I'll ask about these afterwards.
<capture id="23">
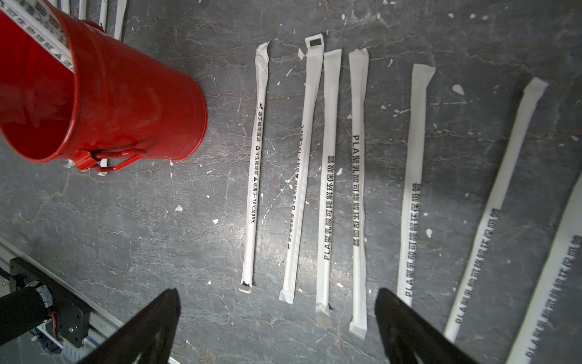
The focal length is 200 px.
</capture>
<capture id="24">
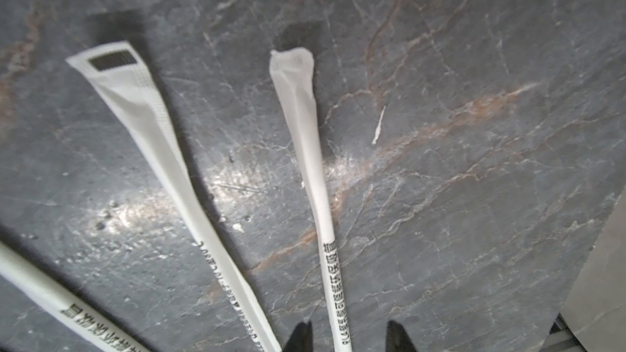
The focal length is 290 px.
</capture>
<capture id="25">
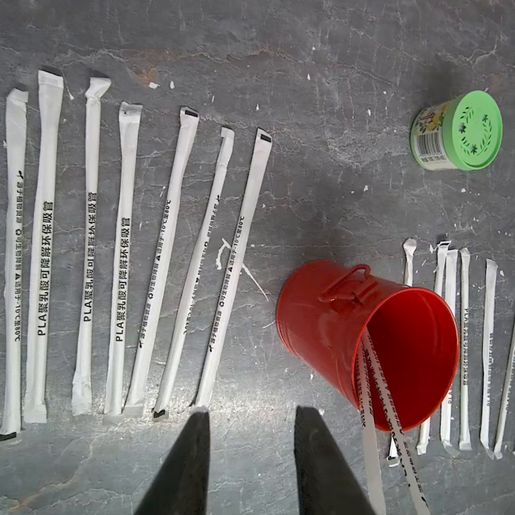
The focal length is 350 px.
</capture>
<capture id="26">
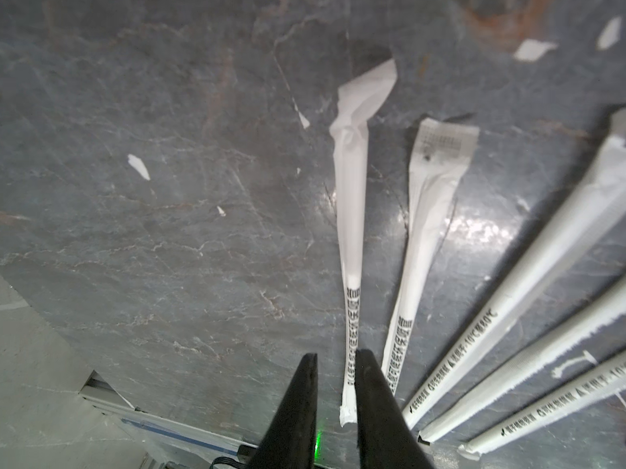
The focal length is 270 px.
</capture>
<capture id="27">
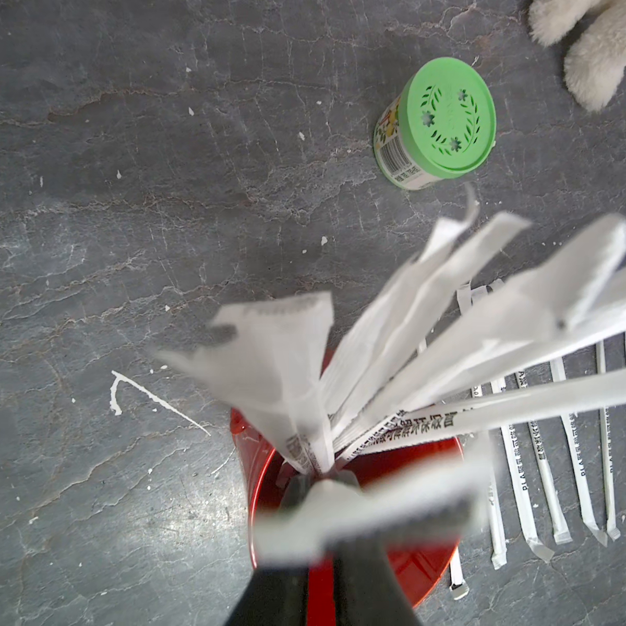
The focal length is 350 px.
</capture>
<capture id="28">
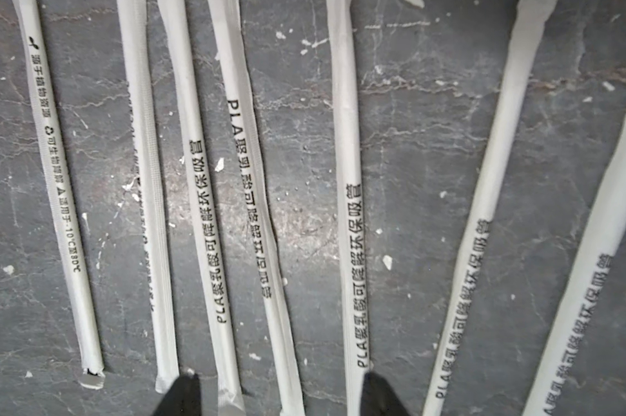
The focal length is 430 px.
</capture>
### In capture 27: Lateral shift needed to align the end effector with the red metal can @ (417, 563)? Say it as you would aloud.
right: four centimetres

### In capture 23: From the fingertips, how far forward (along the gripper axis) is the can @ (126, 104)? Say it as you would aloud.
nine centimetres

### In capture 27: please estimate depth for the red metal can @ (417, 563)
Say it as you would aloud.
fifteen centimetres

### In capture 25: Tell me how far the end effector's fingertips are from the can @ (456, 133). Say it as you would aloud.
thirty-two centimetres

